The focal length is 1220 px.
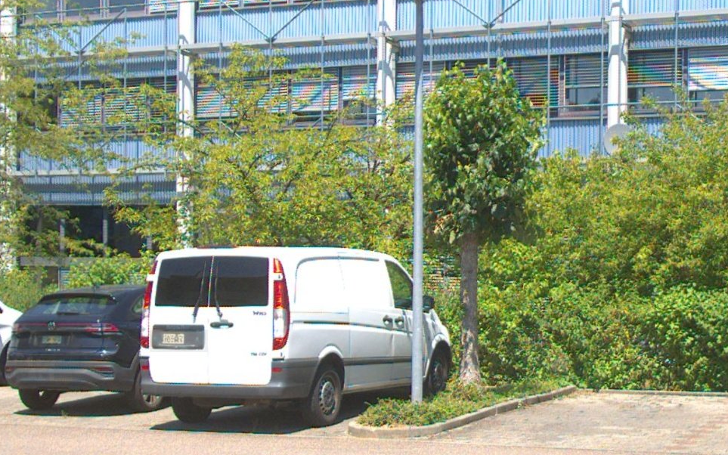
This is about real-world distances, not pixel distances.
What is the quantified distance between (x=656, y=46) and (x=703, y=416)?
16337 mm

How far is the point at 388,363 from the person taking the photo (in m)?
14.7

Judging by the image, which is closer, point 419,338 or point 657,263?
point 419,338

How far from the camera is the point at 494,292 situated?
17.6 meters

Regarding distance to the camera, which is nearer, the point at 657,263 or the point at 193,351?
the point at 193,351

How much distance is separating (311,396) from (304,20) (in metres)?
20.4

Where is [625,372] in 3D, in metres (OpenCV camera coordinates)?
(3.56, 1.87, 16.34)

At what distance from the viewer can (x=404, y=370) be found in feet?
49.9

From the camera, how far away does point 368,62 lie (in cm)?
3131

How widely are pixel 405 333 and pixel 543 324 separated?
276cm

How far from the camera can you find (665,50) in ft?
91.8

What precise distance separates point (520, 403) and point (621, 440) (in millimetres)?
2844

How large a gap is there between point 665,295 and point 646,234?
1435mm

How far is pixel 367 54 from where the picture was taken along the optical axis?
3139cm

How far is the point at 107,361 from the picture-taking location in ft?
48.3

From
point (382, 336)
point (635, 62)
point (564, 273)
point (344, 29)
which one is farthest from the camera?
point (344, 29)

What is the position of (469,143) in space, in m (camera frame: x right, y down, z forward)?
(1.24, -0.94, 14.34)

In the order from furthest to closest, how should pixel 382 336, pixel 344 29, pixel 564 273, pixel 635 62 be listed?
1. pixel 344 29
2. pixel 635 62
3. pixel 564 273
4. pixel 382 336

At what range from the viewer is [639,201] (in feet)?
58.5

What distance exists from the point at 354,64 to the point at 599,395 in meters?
17.4

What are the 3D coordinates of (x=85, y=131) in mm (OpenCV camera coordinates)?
(-6962, -2279, 31887)

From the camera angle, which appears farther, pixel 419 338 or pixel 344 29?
pixel 344 29

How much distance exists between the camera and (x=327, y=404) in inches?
525
